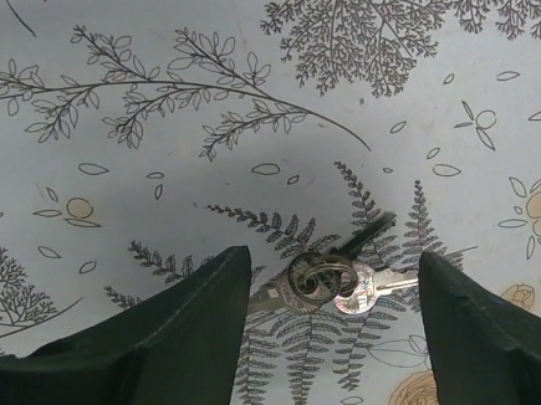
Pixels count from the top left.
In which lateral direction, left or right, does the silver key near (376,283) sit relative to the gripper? Right.
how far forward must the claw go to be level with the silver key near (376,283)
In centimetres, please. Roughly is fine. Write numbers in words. One centimetre.
